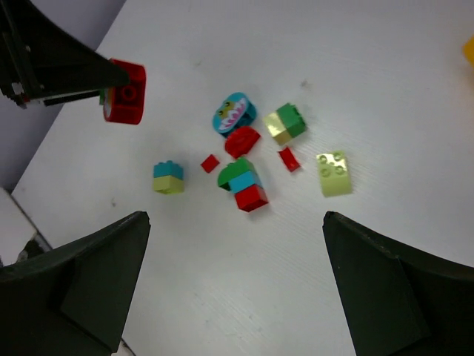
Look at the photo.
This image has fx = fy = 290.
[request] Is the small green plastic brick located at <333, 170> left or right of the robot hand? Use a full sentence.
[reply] Relative to the gripper, the small green plastic brick located at <333, 170> is on the right.
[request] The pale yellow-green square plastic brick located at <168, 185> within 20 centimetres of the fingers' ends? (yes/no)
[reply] No.
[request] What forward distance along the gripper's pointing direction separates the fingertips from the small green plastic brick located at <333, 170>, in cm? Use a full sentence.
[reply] Along the gripper's pointing direction, the small green plastic brick located at <333, 170> lies ahead of the fingertips by 14.1 centimetres.
